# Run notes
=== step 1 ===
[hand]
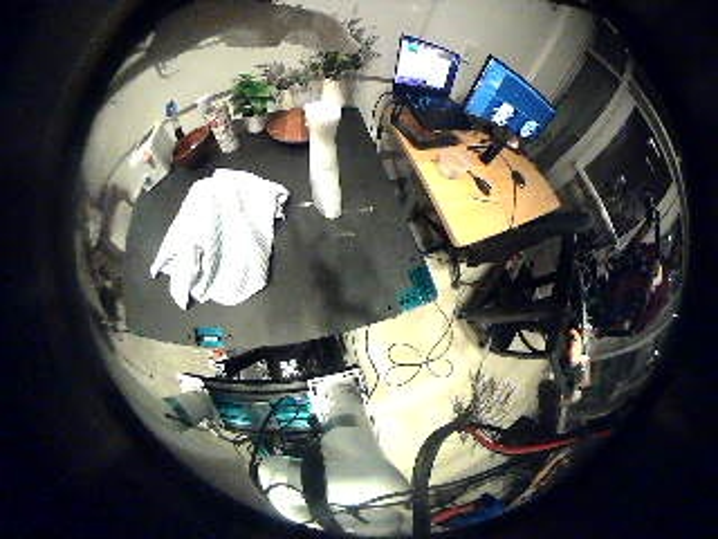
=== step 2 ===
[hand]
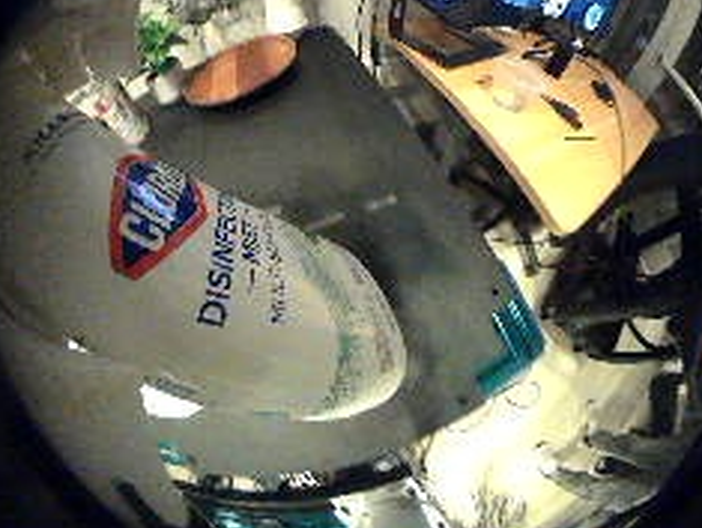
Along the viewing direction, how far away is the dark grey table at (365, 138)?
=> It's 12.0 inches away.
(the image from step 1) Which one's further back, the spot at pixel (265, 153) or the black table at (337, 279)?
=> Looks like the spot at pixel (265, 153).
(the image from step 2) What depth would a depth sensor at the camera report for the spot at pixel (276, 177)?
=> Maybe 11.8 inches.
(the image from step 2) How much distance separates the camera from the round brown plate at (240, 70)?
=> Looks like 12.9 inches.
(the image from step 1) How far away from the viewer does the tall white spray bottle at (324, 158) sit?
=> Estimated at 10.8 inches.
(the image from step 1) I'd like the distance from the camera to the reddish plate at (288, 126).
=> 20.5 inches or so.
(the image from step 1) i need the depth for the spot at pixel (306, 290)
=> Roughly 13.2 inches from the viewpoint.
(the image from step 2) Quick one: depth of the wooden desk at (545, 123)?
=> Close to 11.9 inches.
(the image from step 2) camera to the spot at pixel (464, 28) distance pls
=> Somewhere near 8.7 inches.
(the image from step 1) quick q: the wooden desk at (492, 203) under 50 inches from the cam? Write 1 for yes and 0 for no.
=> 1
